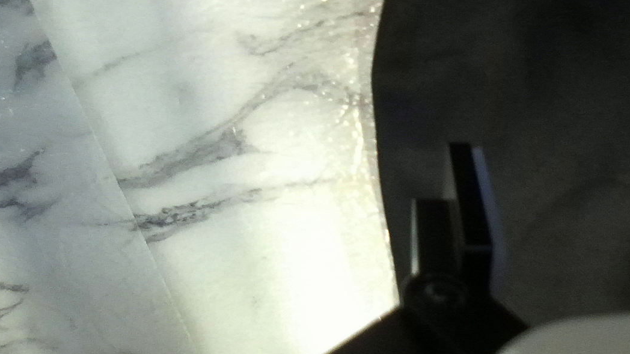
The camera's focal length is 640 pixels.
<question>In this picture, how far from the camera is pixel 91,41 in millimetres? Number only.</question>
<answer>246</answer>
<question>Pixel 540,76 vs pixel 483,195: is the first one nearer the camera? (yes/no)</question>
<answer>no</answer>
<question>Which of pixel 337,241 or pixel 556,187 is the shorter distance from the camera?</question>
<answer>pixel 556,187</answer>
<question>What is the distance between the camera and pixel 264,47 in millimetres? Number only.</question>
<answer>214</answer>
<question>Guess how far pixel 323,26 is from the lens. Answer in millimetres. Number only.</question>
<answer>201</answer>
